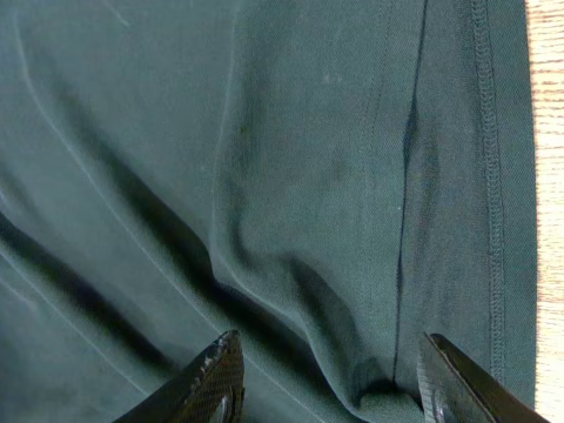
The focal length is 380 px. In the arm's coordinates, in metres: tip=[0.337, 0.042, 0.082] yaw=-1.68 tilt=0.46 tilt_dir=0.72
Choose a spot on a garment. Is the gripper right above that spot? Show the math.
Garment: at (250, 159)
Spot straight below the gripper: (407, 260)
Gap right in the picture ≈ -0.087 m
Gap up in the picture ≈ 0.048 m
Picture right, in the arm's axes = (cos(yaw), sin(yaw)) = (cos(-1.68), sin(-1.68)) = (-0.109, -0.994)
Picture up, in the arm's axes = (-sin(yaw), cos(yaw)) = (0.994, -0.109)
Move = gap right × picture right + gap up × picture up = -0.087 × (-0.109, -0.994) + 0.048 × (0.994, -0.109) = (0.057, 0.081) m
New position = tip + move = (0.337, 0.042) + (0.057, 0.081) = (0.394, 0.123) m
Distance to move = √(0.057² + 0.081²) = 0.099 m
Lined up (within 0.02 m)? 0.099 ≥ 0.02, so no
